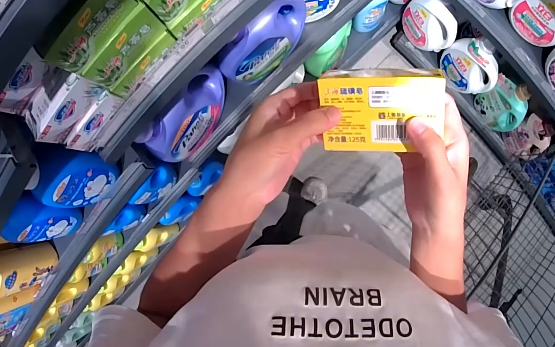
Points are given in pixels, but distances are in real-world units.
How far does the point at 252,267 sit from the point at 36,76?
31.0 cm

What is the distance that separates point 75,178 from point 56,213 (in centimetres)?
10.3

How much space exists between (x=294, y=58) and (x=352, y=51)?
0.494 m

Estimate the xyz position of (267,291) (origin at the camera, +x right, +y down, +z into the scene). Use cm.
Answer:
(-0.8, 8.4, 22.4)

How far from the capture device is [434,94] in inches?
8.81

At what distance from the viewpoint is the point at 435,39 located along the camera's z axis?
3.390 ft

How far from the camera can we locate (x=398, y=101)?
237mm

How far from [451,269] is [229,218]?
225 millimetres

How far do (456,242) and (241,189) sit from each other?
0.203 m

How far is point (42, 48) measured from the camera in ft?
0.768

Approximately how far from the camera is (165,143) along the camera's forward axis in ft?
2.042

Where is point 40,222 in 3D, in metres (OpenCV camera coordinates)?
(-0.411, 0.089, 0.458)

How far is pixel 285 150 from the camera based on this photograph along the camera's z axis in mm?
257

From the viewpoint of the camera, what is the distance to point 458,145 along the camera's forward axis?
0.247 meters

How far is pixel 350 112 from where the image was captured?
257 millimetres

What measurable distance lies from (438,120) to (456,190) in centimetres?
6.0

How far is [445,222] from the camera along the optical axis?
0.837ft

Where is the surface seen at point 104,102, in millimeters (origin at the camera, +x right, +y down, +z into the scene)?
(-220, -87, 368)
